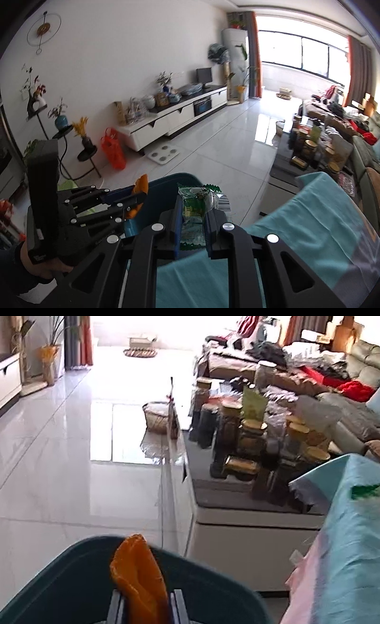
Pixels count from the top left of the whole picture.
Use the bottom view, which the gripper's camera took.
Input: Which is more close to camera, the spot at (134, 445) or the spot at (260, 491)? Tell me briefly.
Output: It looks like the spot at (260, 491) is nearer.
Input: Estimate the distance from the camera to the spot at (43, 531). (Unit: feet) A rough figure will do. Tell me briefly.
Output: It's about 4 feet away.
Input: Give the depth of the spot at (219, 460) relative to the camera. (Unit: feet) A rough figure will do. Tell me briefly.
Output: Close to 3 feet.
